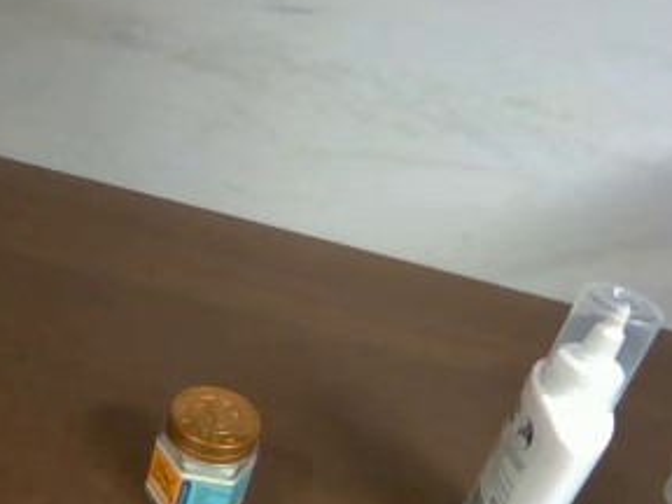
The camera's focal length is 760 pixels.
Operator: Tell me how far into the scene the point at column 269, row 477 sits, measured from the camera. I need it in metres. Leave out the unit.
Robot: 0.359
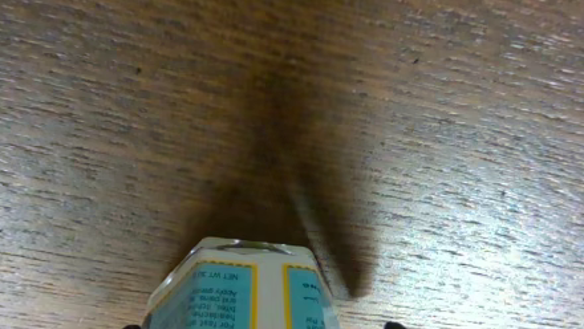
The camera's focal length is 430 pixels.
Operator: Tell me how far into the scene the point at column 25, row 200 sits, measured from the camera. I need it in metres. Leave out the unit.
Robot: 0.081
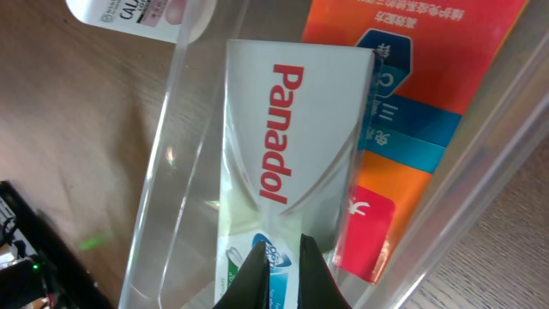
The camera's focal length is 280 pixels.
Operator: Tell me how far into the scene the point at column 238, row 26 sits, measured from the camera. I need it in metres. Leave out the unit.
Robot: 0.222
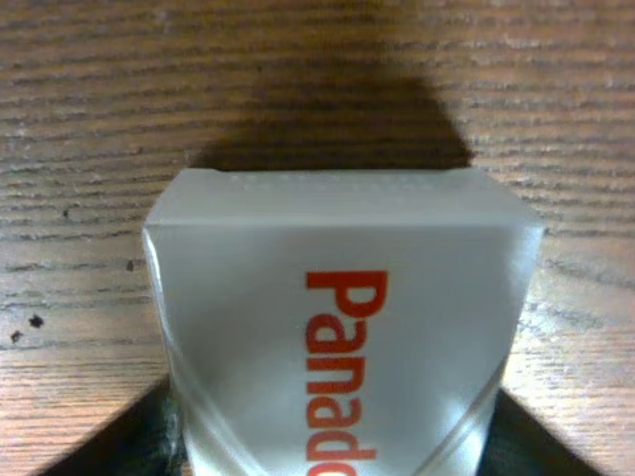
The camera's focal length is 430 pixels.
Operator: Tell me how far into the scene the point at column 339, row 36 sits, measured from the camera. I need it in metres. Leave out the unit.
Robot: 0.066
